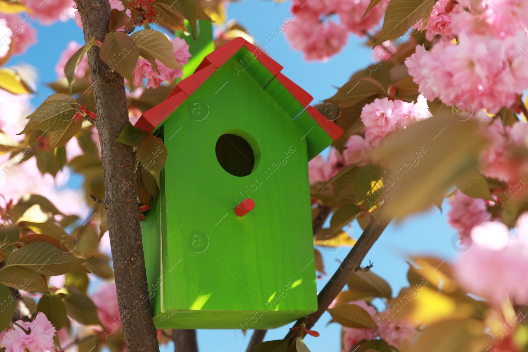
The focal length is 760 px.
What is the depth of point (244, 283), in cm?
62.2
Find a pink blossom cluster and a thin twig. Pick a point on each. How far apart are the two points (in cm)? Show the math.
Pink blossom cluster: pixel (391, 116), depth: about 64.8 cm
Thin twig: pixel (344, 272), depth: about 68.6 cm
Difference in the image plane: about 14.2 cm
Depth difference = 68.6 - 64.8 = 3.8 cm
Total distance = sqrt(difference in the image plane^2 + depth difference^2) = sqrt(14.2^2 + 3.8^2) = 14.7 cm
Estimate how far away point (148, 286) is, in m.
0.626
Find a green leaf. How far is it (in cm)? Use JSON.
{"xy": [427, 161], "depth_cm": 36.4}
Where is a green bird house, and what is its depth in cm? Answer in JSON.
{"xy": [234, 196], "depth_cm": 63.7}
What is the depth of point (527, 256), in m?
0.368
